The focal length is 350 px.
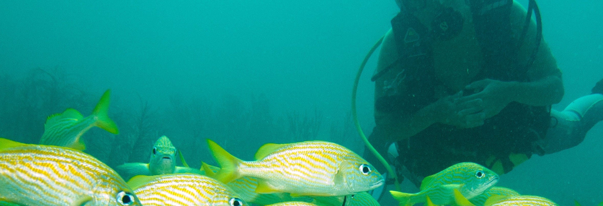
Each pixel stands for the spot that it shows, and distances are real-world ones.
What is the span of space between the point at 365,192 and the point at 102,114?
6.48ft

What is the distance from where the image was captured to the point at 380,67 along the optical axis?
4.69 metres

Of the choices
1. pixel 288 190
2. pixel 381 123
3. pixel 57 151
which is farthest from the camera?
pixel 381 123

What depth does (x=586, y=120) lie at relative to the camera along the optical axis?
17.3 ft

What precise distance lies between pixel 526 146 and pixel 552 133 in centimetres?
104

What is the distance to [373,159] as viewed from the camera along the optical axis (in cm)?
554

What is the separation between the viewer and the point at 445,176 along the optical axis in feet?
9.20

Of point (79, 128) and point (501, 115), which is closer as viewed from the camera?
point (79, 128)

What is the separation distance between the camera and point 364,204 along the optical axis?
296 cm

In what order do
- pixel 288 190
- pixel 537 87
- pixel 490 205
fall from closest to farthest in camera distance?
pixel 288 190 < pixel 490 205 < pixel 537 87

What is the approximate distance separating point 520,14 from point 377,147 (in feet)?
9.00

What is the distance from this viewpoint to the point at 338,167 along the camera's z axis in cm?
183

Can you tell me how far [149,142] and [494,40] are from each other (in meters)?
10.9

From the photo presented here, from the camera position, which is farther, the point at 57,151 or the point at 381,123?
the point at 381,123

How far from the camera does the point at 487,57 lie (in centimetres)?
394

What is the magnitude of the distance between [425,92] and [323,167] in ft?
8.98

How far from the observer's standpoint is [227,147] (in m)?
13.9

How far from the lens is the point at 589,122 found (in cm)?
534

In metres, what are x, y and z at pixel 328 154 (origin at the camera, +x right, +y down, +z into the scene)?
(0.16, 0.27, 1.87)

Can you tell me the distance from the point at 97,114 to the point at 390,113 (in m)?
2.97

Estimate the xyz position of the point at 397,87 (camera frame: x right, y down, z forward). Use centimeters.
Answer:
(119, -19, 418)

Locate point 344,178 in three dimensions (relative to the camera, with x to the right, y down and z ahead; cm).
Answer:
(24, 39, 181)

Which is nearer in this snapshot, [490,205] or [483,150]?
[490,205]
